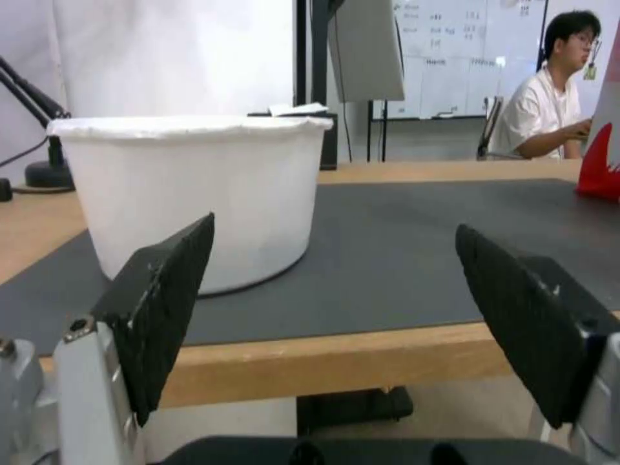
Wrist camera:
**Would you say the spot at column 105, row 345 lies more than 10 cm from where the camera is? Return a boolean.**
False

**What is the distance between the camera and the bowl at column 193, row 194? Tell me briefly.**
The estimated depth of the bowl at column 193, row 194 from the camera is 21.5 cm.

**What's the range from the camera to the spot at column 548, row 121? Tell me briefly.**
The distance from the camera to the spot at column 548, row 121 is 190.5 cm.

